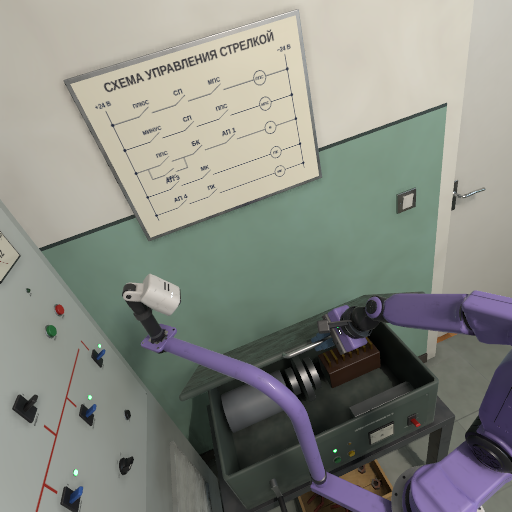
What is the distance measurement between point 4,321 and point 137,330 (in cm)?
59.4

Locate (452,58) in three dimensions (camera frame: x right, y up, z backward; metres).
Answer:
(0.637, 0.641, -1.012)

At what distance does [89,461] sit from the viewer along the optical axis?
2.296ft

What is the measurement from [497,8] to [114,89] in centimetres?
129.5

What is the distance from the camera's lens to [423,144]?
1.14 meters

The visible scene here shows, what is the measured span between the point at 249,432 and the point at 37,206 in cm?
105.2

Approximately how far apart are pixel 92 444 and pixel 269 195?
2.755ft

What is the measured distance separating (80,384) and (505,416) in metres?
0.88

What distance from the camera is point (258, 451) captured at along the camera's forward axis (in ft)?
3.70

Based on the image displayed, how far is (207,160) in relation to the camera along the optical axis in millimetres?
939

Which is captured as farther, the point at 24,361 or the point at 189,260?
the point at 189,260

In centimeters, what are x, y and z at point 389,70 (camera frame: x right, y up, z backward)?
(41.7, 57.9, -97.3)

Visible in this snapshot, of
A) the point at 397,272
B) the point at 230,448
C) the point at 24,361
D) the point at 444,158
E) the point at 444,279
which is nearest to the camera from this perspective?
the point at 24,361

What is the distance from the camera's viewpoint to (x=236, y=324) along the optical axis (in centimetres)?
131.0

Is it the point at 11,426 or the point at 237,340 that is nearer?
the point at 11,426

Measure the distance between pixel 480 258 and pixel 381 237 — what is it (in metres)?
0.82

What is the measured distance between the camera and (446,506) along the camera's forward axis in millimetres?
530

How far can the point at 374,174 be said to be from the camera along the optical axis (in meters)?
1.14

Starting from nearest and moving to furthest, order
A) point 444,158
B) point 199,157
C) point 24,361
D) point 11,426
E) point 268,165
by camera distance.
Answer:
1. point 11,426
2. point 24,361
3. point 199,157
4. point 268,165
5. point 444,158

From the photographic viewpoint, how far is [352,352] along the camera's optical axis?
1242 mm

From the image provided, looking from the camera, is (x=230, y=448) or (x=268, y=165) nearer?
(x=268, y=165)

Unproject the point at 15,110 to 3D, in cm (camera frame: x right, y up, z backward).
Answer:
(-58.9, 35.6, -76.4)

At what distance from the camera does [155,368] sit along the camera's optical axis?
1302 mm
